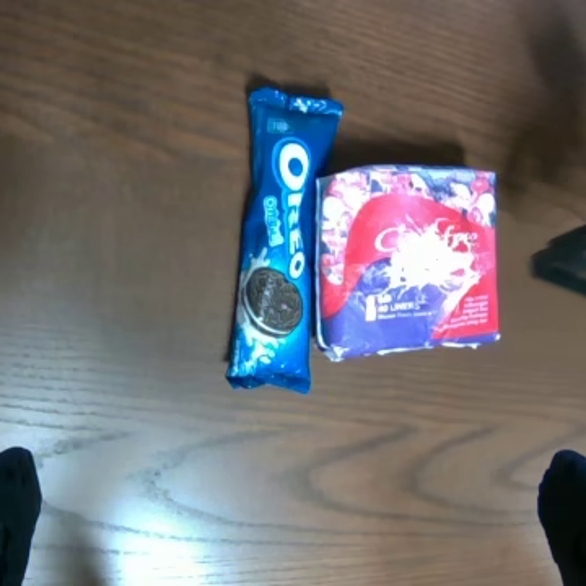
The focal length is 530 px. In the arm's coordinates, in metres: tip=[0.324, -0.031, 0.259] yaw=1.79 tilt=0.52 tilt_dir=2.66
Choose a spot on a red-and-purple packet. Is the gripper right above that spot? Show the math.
Red-and-purple packet: at (406, 217)
Spot straight below the gripper: (143, 318)
Gap right in the picture ≈ 0.156 m
Gap up in the picture ≈ 0.068 m
Picture right, in the arm's axes = (cos(yaw), sin(yaw)) = (cos(1.79), sin(1.79)) = (-0.217, 0.976)
Picture up, in the arm's axes = (-sin(yaw), cos(yaw)) = (-0.976, -0.217)
Move = gap right · picture right + gap up · picture up = 0.156 · (-0.217, 0.976) + 0.068 · (-0.976, -0.217) = (-0.100, 0.138) m
New position = tip + move = (0.324, -0.031) + (-0.100, 0.138) = (0.224, 0.107) m
Length of the move = √((-0.100)² + 0.138²) = 0.170 m
Lined up (within 0.02 m)? 0.170 ≥ 0.02, so no
